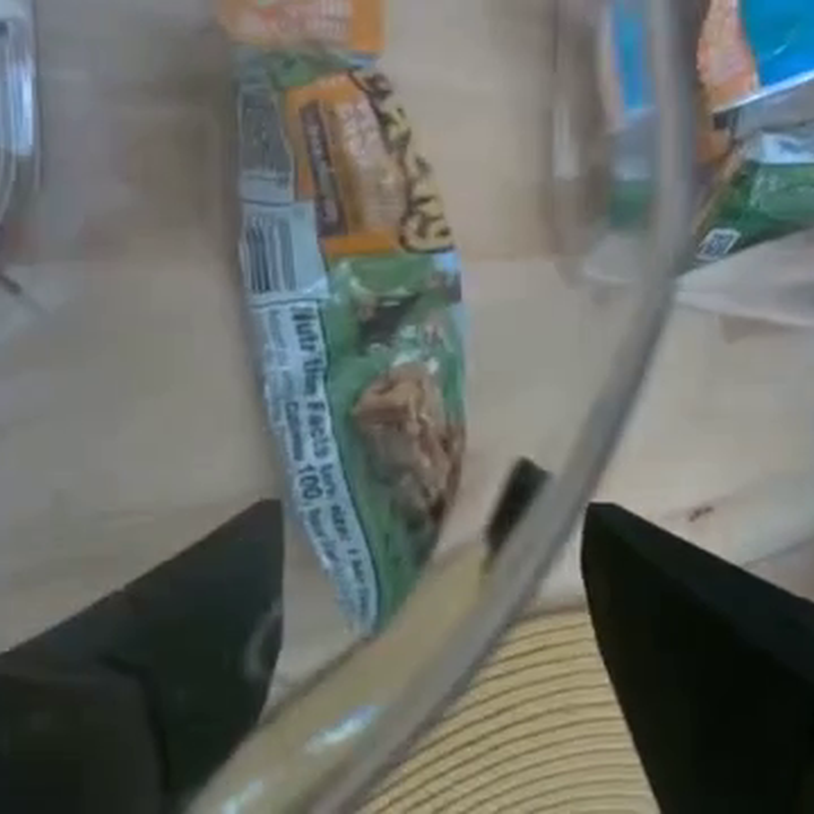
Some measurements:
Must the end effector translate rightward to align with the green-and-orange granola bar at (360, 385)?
Nope

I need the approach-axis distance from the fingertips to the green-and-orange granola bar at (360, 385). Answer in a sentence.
The forward distance from the fingertips along the approach axis to the green-and-orange granola bar at (360, 385) is 1 inch.

